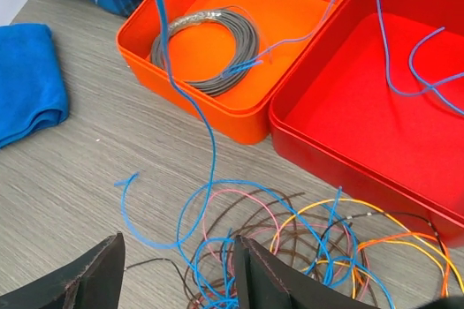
If a conveyor moved the grey coil at [247, 36] sideways until it reached the gripper, would it carry the grey coil at [247, 36] left or right in the camera image? Answer in JSON.
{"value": "left"}

Which edge of the photo, right or left, is the red tray at [393, 148] nearer to? Answer in JSON.
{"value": "right"}

Pushing the red tray at [393, 148] leftward: does that bring it nearer the image centre? Answer in JSON.
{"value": "yes"}

